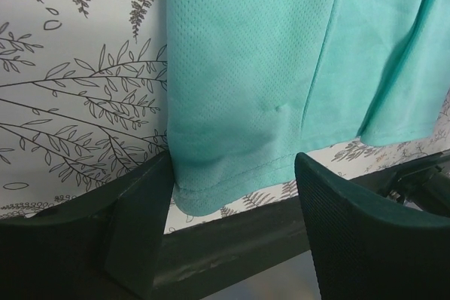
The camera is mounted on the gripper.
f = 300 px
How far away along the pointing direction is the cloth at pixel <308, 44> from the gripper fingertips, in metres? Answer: 0.036 metres
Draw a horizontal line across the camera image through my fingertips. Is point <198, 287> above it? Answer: no
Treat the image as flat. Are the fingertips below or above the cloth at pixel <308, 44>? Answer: below
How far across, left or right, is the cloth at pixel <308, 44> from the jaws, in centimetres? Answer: 3.6 centimetres to the right
